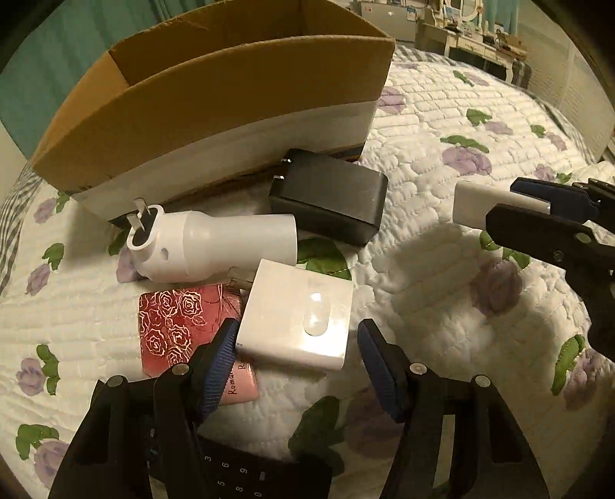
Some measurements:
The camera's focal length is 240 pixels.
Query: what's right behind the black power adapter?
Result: an open cardboard box
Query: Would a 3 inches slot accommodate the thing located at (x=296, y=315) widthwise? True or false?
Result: true
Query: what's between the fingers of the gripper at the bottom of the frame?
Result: a white square block
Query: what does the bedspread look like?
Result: It's white and quilted, with purple flowers and green leaves.
